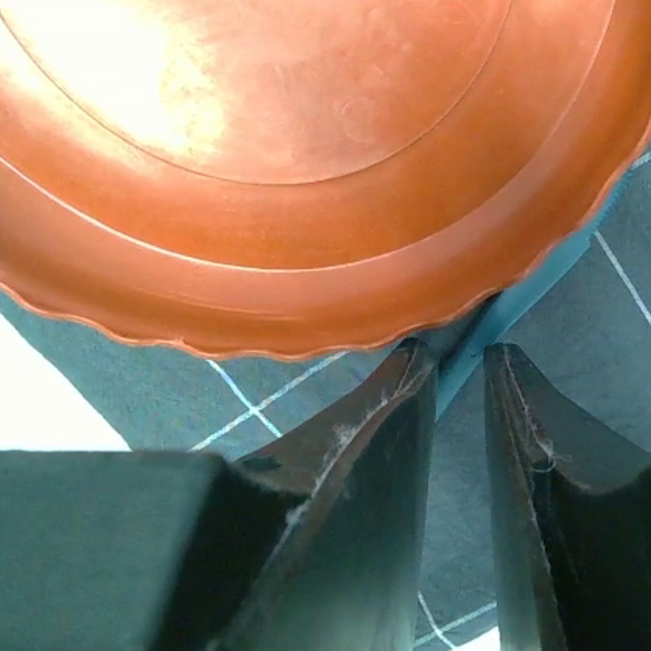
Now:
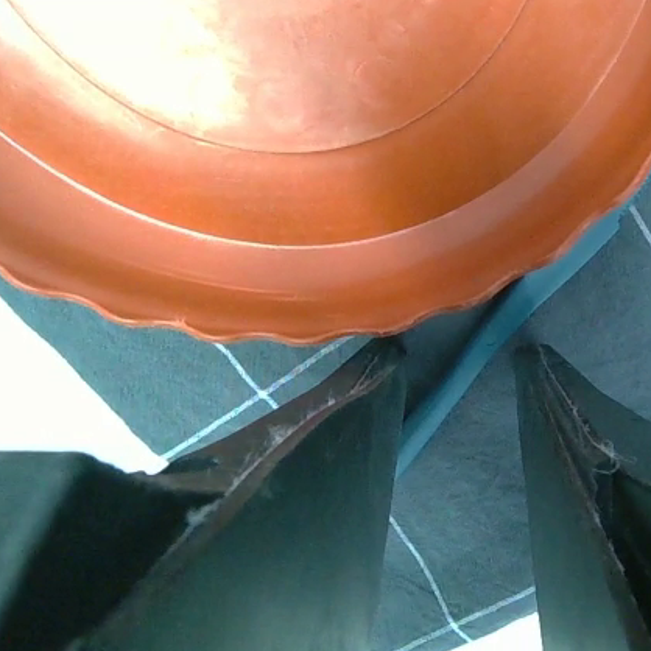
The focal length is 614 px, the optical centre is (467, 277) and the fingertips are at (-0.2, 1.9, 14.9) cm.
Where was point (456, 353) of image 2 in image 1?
[442, 366]
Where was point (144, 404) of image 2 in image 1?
[141, 421]
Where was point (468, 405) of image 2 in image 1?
[448, 418]
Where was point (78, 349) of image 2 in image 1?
[81, 370]
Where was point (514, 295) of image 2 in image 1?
[492, 311]
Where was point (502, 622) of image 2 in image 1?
[484, 627]
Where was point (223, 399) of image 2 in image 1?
[217, 415]
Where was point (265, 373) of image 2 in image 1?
[257, 389]
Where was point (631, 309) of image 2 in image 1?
[598, 324]
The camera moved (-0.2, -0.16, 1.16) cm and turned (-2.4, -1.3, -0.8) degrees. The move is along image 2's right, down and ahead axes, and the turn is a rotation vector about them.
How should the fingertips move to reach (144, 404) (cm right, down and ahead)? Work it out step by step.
In image 1: (141, 421)
Lens distortion: small
With the camera's turn undone = (141, 421) rotated by (2.4, 1.3, 0.8) degrees = (160, 388)
Disparity in x = 160 - 144 = 16 px
Pixels from centre = 160 - 467 = -307 px
Depth = (focal length * move right - pixels from centre * move ahead) / disparity = (614 * (-0.2) - (-307) * 1.16) / 16 = (-122.8 - (-356.12)) / 16 = 233.32 / 16 = 14.6 cm
Right of the camera = (x - centre x) * depth / focal length = (144 - 467) * 14.6 / 614 = -7.7 cm
Down from the camera = (y - centre y) * depth / focal length = (404 - 277) * 14.6 / 614 = 3.0 cm
Offset = (right, down, depth) - fingertips = (-7.7, 3.0, 14.6) - (-0.2, 1.9, 14.9) = (-7.5, 1.1, -0.3) cm
Is that point where the fingertips would close? no
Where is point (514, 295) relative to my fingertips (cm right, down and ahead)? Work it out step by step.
In image 1: (492, 311)
Lens distortion: small
With the camera's turn undone = (492, 311) rotated by (2.4, 1.3, 0.8) degrees = (506, 286)
Disparity in y = 286 - 295 = -9 px, too small to triangulate
Estimated depth: about 14.2 cm
Right of the camera = (x - centre x) * depth / focal length = (514 - 467) * 14.2 / 614 = 1.1 cm
Down from the camera = (y - centre y) * depth / focal length = (295 - 277) * 14.2 / 614 = 0.4 cm
Offset = (right, down, depth) - fingertips = (1.1, 0.4, 14.2) - (-0.2, 1.9, 14.9) = (1.3, -1.5, -0.7) cm
Is that point where the fingertips would close? maybe
